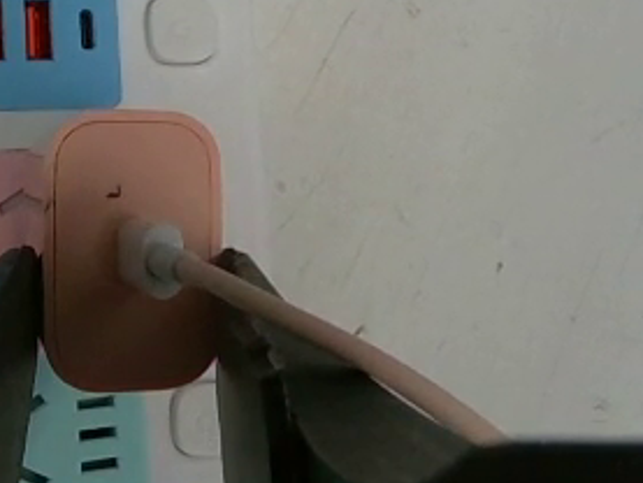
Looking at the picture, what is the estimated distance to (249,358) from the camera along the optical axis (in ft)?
0.339

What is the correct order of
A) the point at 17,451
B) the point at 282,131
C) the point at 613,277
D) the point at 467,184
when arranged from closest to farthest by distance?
the point at 17,451 < the point at 282,131 < the point at 467,184 < the point at 613,277

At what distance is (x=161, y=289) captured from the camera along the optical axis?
0.431 feet

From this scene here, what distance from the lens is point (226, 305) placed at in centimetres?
13.6

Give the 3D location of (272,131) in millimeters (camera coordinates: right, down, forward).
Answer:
(-13, -28, 234)

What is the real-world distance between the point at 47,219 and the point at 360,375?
0.191ft

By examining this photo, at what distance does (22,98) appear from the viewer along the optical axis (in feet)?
0.568

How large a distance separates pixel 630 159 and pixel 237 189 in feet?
0.416

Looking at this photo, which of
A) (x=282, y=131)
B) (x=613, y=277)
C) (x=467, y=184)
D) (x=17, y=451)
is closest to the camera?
(x=17, y=451)

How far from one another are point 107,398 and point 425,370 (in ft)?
0.338

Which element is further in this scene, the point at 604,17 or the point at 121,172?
the point at 604,17

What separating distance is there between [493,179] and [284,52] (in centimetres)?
7.1

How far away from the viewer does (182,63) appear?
0.190 metres

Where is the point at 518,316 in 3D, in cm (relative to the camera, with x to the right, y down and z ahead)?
(5.4, 2.0, 26.8)

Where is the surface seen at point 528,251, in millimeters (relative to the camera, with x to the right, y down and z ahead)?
(57, 2, 270)

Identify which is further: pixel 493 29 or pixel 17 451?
pixel 493 29

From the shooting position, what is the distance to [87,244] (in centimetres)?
13.3

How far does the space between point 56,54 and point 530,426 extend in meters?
0.168

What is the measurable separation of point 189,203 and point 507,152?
0.492 feet

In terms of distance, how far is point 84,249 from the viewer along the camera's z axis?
0.435 ft

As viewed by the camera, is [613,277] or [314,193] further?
[613,277]

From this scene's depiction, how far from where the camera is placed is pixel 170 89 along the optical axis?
7.44 inches

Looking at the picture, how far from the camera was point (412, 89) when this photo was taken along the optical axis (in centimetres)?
25.3
